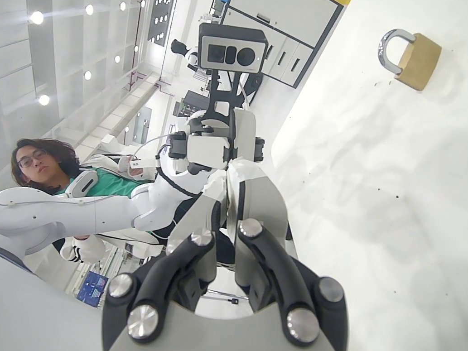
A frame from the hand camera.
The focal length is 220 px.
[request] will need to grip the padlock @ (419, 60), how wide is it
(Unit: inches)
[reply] About 1.7 in across.
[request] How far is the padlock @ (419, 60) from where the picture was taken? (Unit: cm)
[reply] It's 19.3 cm away.
